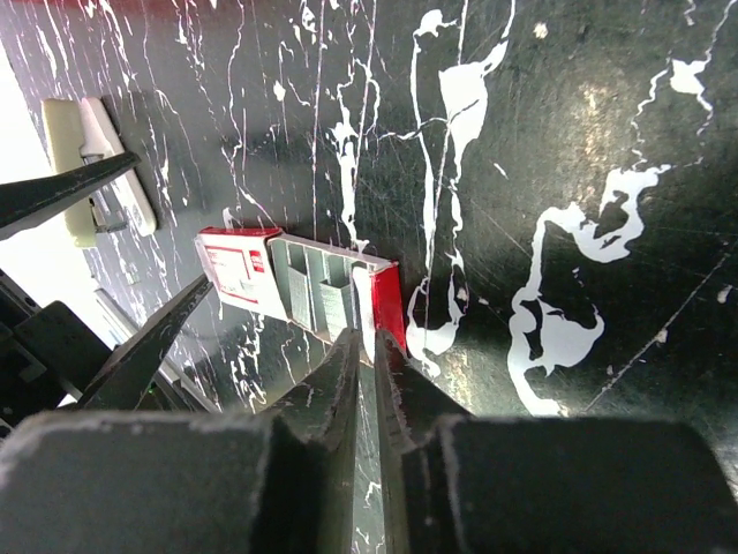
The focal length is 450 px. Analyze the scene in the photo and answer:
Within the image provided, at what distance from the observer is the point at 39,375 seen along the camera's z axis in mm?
195

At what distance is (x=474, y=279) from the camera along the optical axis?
0.408 feet

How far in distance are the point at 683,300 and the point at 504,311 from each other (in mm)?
42

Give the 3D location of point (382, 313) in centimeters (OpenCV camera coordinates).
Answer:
(0.3, 1.0, 14.8)

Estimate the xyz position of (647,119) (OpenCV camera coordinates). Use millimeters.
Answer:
(49, -29, 80)

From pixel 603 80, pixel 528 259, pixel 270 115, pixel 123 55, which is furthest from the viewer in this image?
pixel 123 55

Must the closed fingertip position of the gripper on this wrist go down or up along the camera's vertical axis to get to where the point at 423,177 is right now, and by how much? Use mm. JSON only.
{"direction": "up", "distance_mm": 48}

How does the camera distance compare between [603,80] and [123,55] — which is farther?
[123,55]

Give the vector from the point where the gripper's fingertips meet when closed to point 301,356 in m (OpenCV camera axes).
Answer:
(-0.034, 0.018, 0.076)

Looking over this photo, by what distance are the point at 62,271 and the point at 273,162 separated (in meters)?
0.674

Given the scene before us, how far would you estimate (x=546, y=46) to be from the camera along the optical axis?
0.291ft

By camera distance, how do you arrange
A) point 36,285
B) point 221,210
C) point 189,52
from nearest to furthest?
point 189,52 < point 221,210 < point 36,285

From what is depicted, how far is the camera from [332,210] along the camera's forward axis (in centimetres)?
16.2

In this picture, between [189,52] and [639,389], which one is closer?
[639,389]

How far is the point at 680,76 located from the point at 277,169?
0.138m

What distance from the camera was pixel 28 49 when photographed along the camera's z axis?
44.2 cm

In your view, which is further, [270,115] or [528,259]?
[270,115]

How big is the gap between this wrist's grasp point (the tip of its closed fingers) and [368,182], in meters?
0.051

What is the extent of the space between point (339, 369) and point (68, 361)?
170 millimetres

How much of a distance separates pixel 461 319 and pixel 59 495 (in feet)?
0.372

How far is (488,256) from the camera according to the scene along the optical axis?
0.118 metres

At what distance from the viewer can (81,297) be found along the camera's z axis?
72.2 cm

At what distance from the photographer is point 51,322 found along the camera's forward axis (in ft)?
0.716

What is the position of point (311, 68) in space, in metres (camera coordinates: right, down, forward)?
(-0.020, -0.068, 0.143)

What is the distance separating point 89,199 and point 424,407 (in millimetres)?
314

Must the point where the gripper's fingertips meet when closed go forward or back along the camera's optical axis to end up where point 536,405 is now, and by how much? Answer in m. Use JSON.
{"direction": "back", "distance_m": 0.025}

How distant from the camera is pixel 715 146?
2.94 inches
